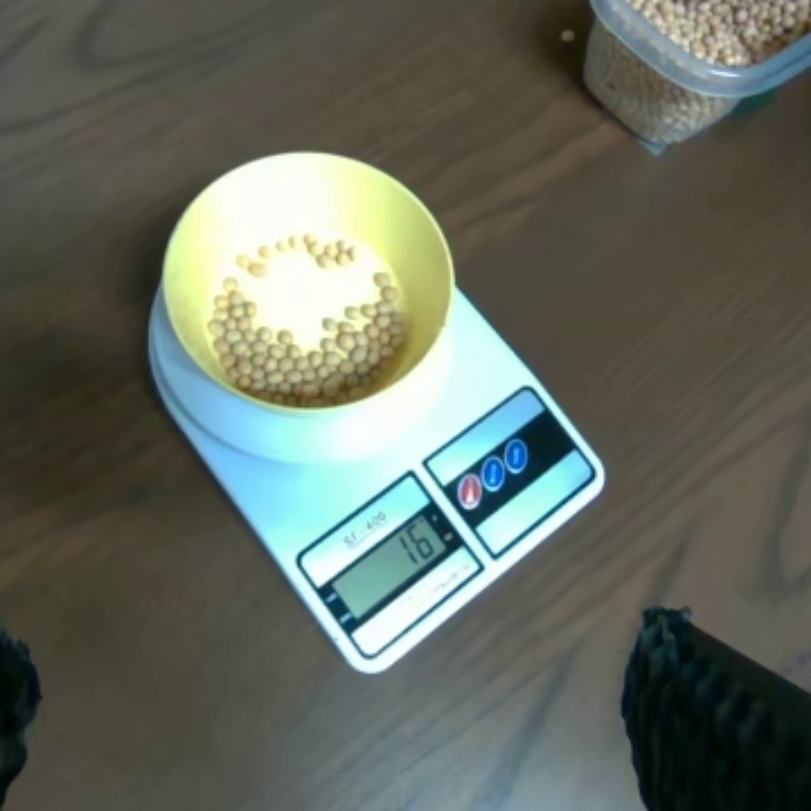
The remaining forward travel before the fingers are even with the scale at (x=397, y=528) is 8.0 inches.
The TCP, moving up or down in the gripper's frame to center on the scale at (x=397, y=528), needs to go 4.8 inches down.
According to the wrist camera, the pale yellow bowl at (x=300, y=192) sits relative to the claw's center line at 0.5 inches up.
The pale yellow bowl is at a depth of 13.1 inches.
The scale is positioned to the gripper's right.
